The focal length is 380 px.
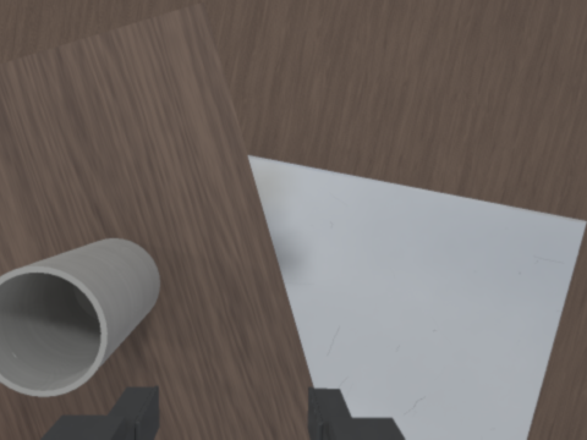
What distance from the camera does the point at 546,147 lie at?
1.122m

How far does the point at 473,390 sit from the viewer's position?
0.988ft

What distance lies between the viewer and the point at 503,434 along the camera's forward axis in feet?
1.005

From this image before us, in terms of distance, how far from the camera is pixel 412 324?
292 mm

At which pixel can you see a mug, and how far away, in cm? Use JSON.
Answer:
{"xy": [58, 319], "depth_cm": 23.4}

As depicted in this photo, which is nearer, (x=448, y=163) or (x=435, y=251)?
(x=435, y=251)

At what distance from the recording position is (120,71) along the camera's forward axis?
25.6cm

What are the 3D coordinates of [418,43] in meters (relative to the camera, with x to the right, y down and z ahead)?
(0.338, -0.481, 1.066)

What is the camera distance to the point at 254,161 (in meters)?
0.271

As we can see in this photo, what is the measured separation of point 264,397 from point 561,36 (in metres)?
1.271

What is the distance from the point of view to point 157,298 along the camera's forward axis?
27.2 cm

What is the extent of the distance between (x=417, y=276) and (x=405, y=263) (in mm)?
14

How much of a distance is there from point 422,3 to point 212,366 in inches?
44.06

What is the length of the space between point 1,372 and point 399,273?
0.252 metres

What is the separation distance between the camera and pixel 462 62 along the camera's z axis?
108.1 cm

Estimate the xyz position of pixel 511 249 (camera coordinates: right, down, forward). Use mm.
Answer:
(159, 22, 293)
